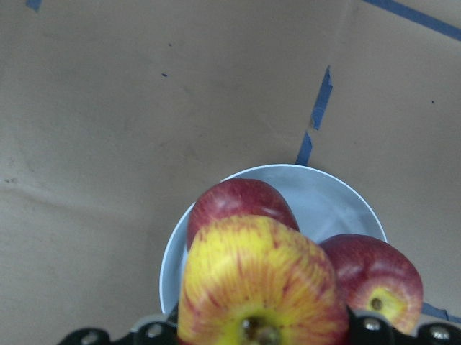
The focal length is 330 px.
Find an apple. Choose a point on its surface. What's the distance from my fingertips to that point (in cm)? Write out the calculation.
Where the fingertips would meet: at (257, 295), depth ≈ 16.0 cm
Apple: at (260, 285), depth ≈ 11.2 cm
Ahead = object depth - fingertip depth = 11.2 - 16.0 = -4.8 cm
Right of the fingertips ≈ -0.2 cm
Down from the fingertips ≈ -2.1 cm
Total distance = √(ahead² + right² + down²) = √((-4.8)² + (-0.2)² + (-2.1)²) = 5.2 cm
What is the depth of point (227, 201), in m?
0.205
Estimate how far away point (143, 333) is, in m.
0.107
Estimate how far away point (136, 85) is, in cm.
25.8
